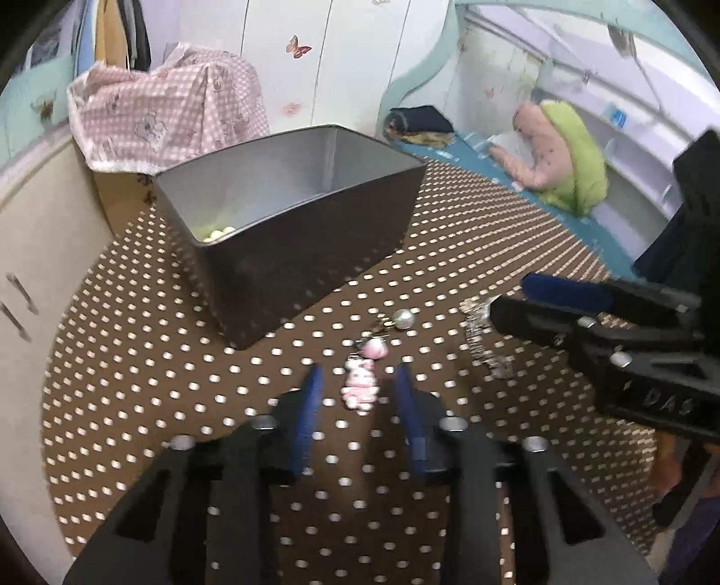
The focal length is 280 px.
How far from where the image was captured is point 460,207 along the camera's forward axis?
0.27 metres

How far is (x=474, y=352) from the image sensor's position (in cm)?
15.4

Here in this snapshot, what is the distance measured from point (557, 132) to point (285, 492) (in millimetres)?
1666

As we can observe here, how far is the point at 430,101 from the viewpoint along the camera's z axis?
1.31 metres

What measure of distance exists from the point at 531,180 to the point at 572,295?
4.603 ft

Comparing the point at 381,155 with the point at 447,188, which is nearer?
the point at 381,155

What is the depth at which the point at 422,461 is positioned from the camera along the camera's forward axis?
2.50 inches

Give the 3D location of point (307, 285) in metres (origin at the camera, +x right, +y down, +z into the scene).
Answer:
(-0.029, -0.009, 0.145)

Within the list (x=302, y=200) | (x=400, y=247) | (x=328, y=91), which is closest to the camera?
(x=400, y=247)

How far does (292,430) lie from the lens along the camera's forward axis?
0.07 meters

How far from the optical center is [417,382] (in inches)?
5.41

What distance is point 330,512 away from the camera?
91 millimetres

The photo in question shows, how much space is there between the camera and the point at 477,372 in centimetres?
14.5

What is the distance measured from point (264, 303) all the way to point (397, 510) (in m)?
0.11

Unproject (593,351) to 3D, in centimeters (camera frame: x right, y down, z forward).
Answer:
(7.8, 1.6, 6.8)

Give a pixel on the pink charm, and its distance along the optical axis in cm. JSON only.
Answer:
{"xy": [360, 389], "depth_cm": 12.8}

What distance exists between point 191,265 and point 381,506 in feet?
0.44

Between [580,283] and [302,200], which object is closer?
[580,283]
